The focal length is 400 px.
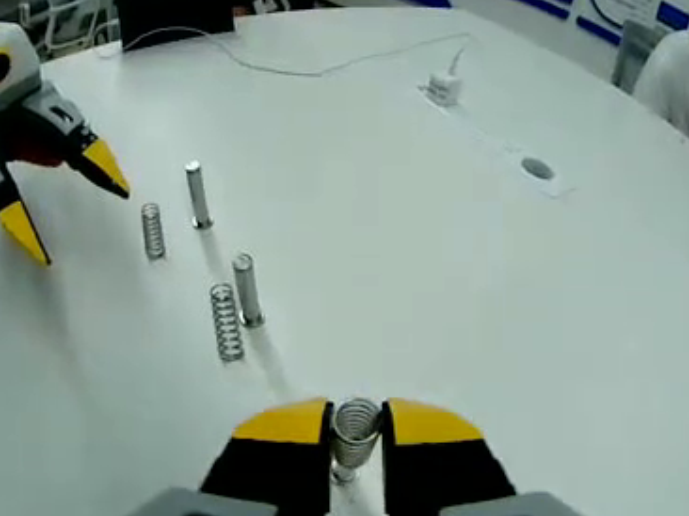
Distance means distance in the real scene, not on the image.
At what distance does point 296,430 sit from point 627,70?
1.415 m

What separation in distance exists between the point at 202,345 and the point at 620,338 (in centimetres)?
31.2

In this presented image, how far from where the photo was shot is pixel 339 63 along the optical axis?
0.566 meters

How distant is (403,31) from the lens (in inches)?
28.81

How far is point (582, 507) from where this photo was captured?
0.572ft

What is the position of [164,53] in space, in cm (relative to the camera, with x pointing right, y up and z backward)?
(-31.9, 34.5, -57.2)

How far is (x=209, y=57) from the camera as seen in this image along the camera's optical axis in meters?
0.557

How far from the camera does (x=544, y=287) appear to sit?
0.293 meters

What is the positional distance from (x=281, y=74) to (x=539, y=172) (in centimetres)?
37.3

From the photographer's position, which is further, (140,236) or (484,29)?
(484,29)

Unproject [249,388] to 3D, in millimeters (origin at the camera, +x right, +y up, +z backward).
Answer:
(-56, -79, -223)

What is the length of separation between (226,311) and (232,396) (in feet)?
0.196

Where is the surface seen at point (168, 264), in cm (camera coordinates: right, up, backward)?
(-13.2, -0.7, -27.8)

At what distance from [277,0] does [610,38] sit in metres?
1.948

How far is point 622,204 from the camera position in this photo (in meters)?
0.386

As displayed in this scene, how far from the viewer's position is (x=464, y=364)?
0.804 feet

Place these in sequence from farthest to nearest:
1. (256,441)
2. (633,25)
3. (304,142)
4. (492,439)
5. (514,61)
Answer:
(633,25)
(514,61)
(304,142)
(492,439)
(256,441)

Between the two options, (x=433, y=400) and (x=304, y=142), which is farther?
(x=304, y=142)

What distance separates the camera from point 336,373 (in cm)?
23.6

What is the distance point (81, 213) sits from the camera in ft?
0.993

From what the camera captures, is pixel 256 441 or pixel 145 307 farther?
pixel 145 307

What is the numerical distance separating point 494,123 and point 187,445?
1.614ft

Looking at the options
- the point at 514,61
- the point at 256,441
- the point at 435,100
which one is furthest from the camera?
the point at 514,61
